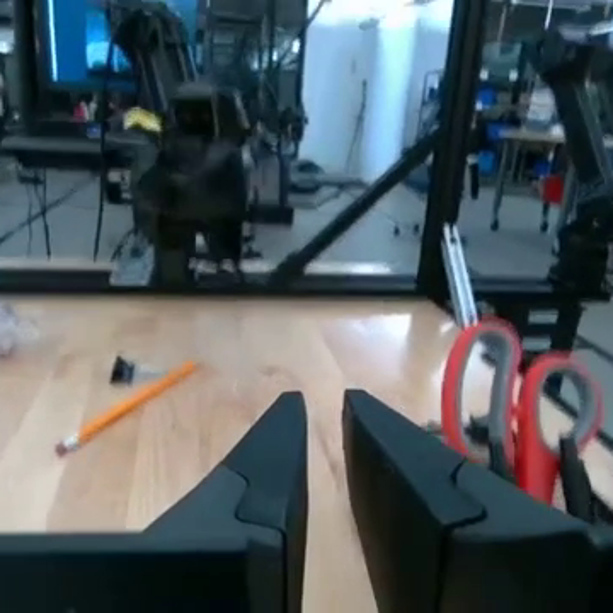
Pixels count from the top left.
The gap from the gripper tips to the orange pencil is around 360 mm.
